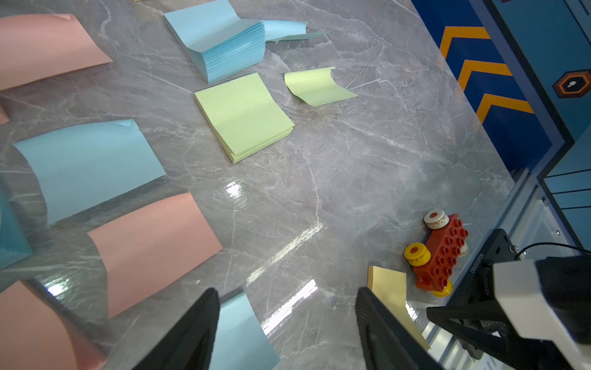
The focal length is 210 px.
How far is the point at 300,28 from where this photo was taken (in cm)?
28.5

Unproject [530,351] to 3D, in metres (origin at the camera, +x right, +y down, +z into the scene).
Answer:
(0.207, 0.136, 0.177)

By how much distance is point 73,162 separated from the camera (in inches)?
6.24

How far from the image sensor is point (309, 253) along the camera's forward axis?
0.737ft

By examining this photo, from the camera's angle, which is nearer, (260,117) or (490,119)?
(260,117)

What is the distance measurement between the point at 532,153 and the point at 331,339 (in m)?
0.573

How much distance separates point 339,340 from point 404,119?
31.0 centimetres

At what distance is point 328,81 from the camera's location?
289 mm

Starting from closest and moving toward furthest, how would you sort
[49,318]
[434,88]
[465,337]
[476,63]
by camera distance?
[49,318]
[465,337]
[434,88]
[476,63]

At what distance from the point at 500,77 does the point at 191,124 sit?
1.991 feet

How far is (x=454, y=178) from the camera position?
0.351 m

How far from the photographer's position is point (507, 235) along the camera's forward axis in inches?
14.04

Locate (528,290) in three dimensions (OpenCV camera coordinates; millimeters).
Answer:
(132, 56, 114)

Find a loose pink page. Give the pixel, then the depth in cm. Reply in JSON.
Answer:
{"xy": [153, 250], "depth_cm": 17.0}

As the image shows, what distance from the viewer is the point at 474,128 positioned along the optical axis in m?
0.413

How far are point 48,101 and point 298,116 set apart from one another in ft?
0.750

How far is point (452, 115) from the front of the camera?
393mm

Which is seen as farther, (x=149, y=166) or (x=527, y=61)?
(x=527, y=61)
